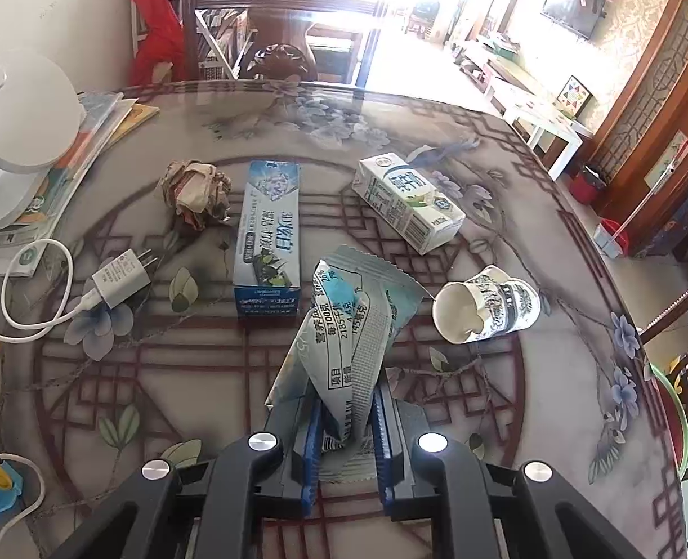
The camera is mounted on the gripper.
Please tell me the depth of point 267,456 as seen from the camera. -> Looks like 7.0 cm.
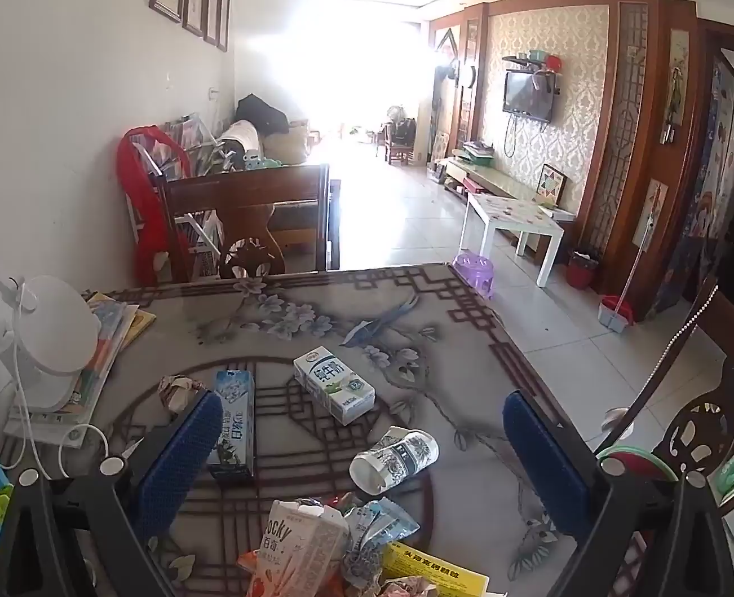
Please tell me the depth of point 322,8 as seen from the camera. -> Looks like 330.5 cm.
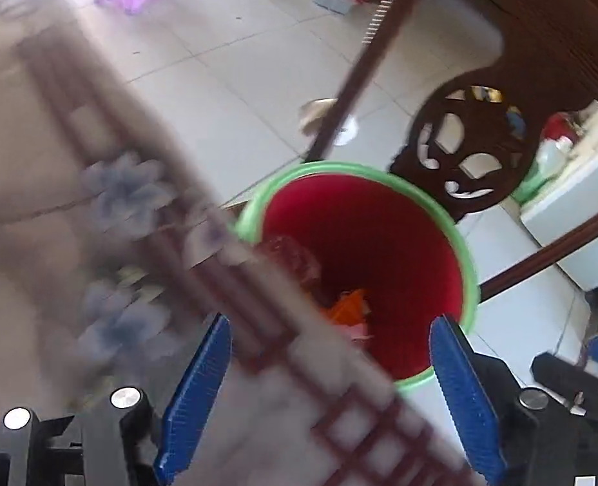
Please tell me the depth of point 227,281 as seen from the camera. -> Looks like 23.5 cm.
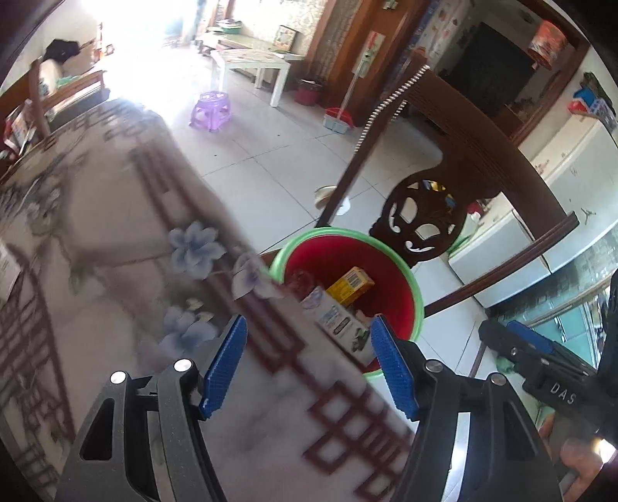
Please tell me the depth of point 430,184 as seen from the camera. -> Looks like 39.0 cm.
